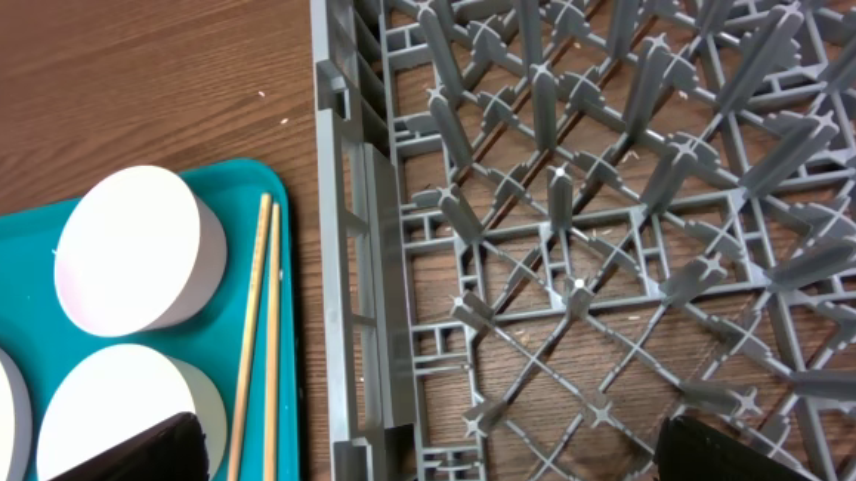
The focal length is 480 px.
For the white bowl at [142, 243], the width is 11.9 cm.
